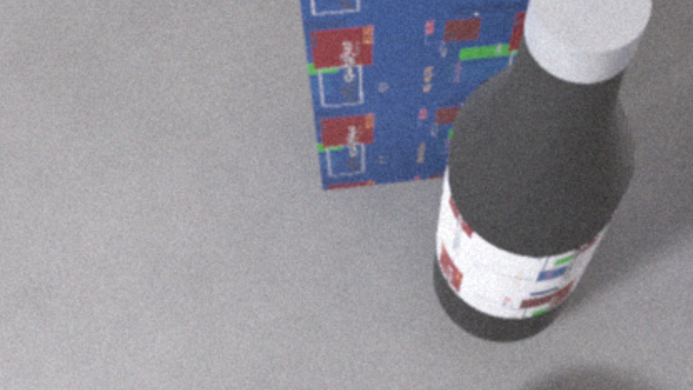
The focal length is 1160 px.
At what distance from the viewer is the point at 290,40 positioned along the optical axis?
1.774ft

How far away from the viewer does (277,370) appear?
48.5cm

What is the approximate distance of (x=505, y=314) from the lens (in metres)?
0.445

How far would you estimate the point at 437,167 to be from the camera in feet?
1.644

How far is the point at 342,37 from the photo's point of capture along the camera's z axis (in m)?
0.385

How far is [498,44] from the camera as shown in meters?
0.400

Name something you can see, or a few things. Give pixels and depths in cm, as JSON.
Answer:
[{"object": "box", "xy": [417, 4], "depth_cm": 36.9}]

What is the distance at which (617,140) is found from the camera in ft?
1.115
